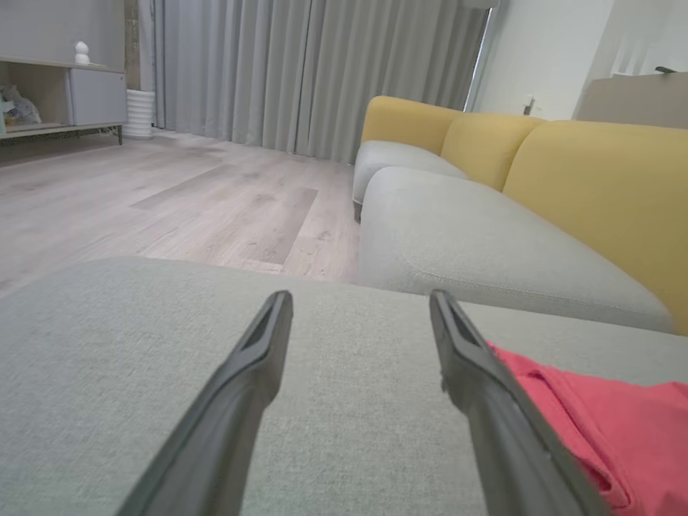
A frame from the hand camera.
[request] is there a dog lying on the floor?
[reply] no, there's no dog on the floor.
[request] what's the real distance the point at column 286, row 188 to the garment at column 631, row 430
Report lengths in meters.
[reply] 2.21 m.
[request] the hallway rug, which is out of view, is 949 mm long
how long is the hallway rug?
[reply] 949 mm
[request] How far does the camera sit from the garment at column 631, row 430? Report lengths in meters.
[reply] 0.19 m.
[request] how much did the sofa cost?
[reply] can't tell from the photo
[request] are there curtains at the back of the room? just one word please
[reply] yes
